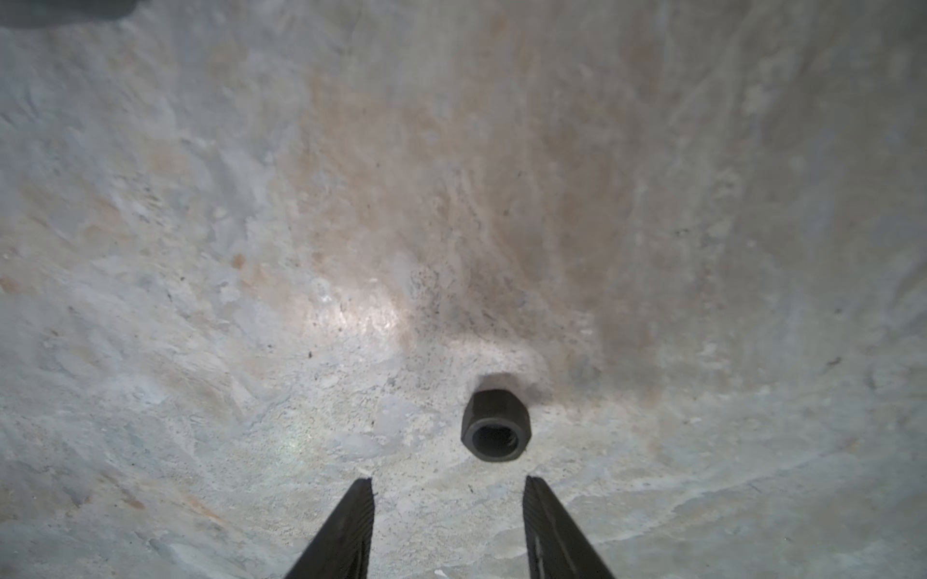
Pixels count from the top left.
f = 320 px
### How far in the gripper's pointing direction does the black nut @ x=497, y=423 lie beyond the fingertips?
About 14 mm.

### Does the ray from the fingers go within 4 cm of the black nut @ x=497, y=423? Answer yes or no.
Yes.

